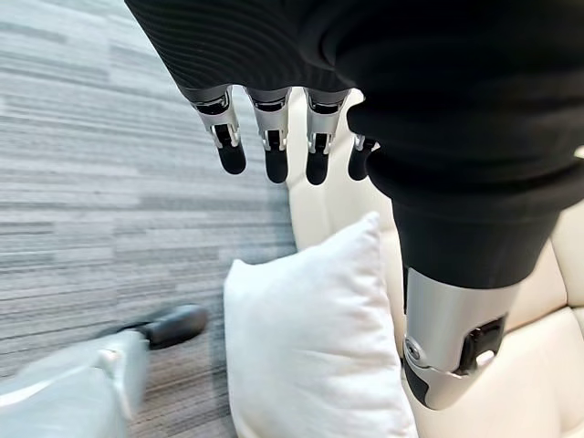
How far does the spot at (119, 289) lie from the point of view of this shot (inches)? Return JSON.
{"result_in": 21.8}
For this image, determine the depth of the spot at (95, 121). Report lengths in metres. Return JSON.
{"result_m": 0.616}
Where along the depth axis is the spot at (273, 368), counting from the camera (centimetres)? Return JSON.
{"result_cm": 45.2}
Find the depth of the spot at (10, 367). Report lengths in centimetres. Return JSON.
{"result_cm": 45.0}
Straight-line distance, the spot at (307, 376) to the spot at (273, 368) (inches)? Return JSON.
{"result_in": 2.9}
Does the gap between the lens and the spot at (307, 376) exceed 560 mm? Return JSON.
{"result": false}
